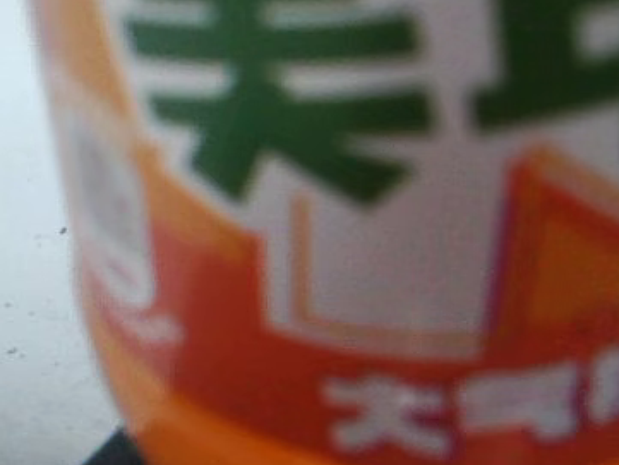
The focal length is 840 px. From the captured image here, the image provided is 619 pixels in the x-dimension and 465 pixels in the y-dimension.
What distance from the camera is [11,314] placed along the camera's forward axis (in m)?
0.208

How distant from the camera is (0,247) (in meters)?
0.219

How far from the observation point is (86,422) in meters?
0.191

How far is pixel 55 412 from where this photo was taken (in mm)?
192

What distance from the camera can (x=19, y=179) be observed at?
0.759ft

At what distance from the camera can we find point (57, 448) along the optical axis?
187 mm
